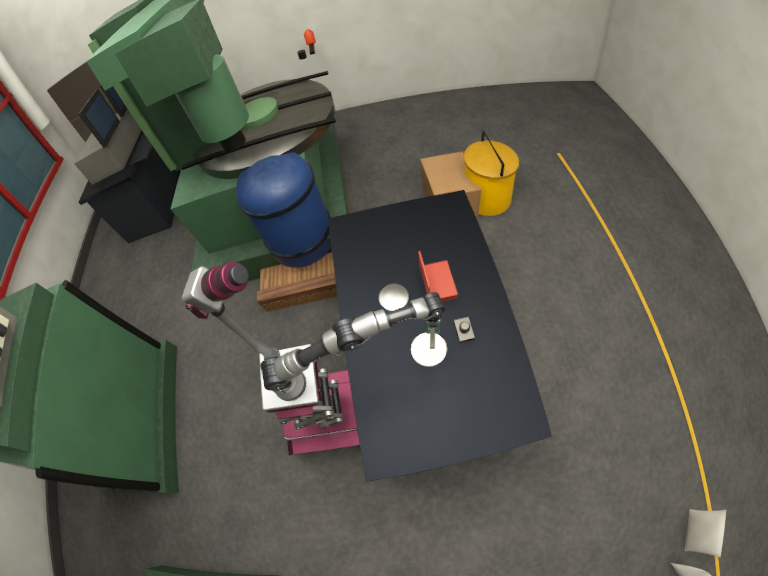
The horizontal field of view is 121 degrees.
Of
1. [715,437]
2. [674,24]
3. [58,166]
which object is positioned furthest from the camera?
[58,166]

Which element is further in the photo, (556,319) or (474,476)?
(556,319)

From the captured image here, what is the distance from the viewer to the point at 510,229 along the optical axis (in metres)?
3.05

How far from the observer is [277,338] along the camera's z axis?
282.3cm

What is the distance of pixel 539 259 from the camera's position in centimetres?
287.0

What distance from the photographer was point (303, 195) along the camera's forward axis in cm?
230.8

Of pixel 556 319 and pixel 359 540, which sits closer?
pixel 359 540

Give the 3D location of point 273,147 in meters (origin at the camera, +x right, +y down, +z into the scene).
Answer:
(-0.774, -0.984, 2.336)

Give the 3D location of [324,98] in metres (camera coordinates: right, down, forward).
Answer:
(-0.469, -1.493, 2.573)

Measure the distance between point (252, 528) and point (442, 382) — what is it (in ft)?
5.97

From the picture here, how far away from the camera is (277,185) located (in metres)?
2.21

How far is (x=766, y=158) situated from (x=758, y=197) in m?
0.40

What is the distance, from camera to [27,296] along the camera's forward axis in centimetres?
145.9

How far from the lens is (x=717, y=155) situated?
244.4 centimetres

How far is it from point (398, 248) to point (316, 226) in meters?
0.78

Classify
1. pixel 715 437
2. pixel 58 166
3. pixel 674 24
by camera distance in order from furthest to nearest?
1. pixel 58 166
2. pixel 674 24
3. pixel 715 437

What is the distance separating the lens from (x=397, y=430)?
5.423 feet

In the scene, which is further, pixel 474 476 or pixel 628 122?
pixel 628 122

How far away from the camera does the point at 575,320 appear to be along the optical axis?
257.6 centimetres

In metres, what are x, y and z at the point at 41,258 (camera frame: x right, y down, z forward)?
(-4.007, -0.345, 2.903)

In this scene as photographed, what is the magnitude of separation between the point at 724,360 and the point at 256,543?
4.10 meters

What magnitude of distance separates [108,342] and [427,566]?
106.30 inches

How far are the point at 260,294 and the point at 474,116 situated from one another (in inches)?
122.14
